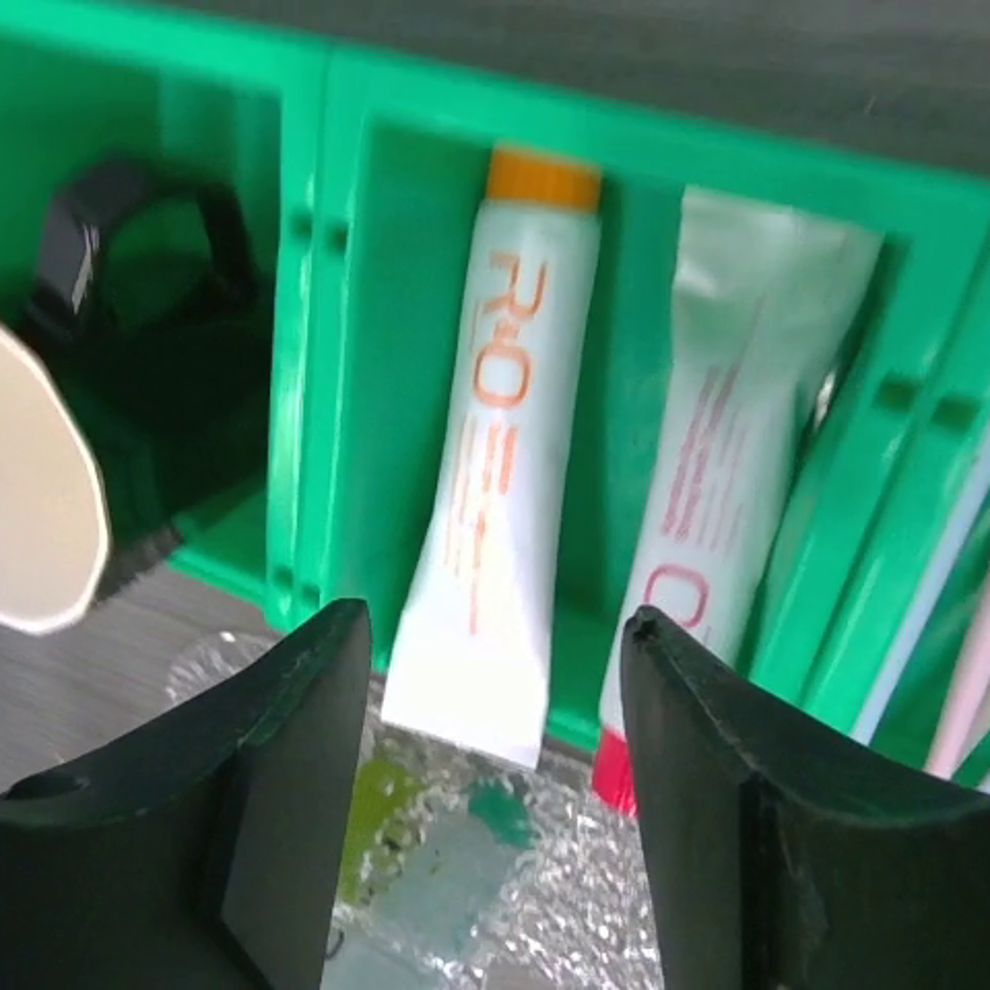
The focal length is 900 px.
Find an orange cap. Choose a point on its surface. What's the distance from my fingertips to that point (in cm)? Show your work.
Where the fingertips would meet: pixel (488, 614), depth ≈ 14.9 cm
Orange cap: pixel (533, 176), depth ≈ 20.7 cm
Ahead = object depth − fingertip depth = 20.7 − 14.9 = 5.8 cm
Right of the fingertips ≈ 0.9 cm
Down from the fingertips ≈ -9.5 cm
Straight-line distance = √(ahead² + right² + down²) = √(5.8² + 0.9² + (-9.5)²) = 11.2 cm
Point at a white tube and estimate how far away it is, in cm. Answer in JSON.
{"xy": [465, 689], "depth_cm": 25.3}
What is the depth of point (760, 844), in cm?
6.7
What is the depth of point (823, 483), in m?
0.16
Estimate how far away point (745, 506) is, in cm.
20.9
